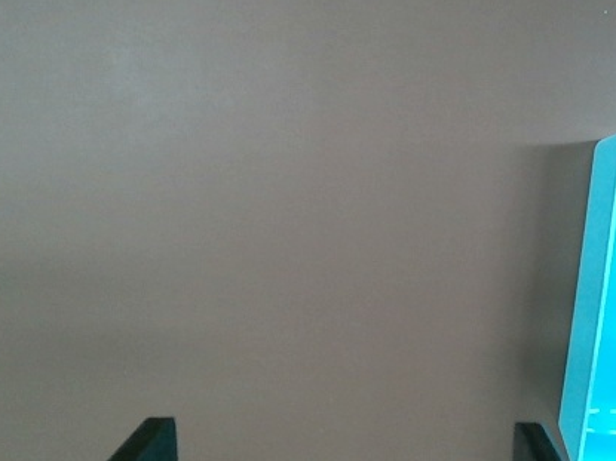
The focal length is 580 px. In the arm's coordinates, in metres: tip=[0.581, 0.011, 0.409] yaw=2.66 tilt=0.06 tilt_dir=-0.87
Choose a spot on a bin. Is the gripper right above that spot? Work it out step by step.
Bin: at (607, 254)
Spot straight below the gripper: (396, 246)
Error right in the picture ≈ 0.177 m
Error up in the picture ≈ 0.005 m
Picture right, in the arm's axes = (cos(yaw), sin(yaw)) = (cos(2.66), sin(2.66)) = (-0.886, 0.463)
Picture up, in the arm's axes = (-sin(yaw), cos(yaw)) = (-0.463, -0.886)
Move = error right × picture right + error up × picture up = 0.177 × (-0.886, 0.463) + 0.005 × (-0.463, -0.886) = (-0.159, 0.078) m
Target = tip + move = (0.581, 0.011) + (-0.159, 0.078) = (0.422, 0.089) m
Length of the move = √((-0.159)² + 0.078²) = 0.177 m
Lined up (within 0.02 m)? 0.177 ≥ 0.02, so no
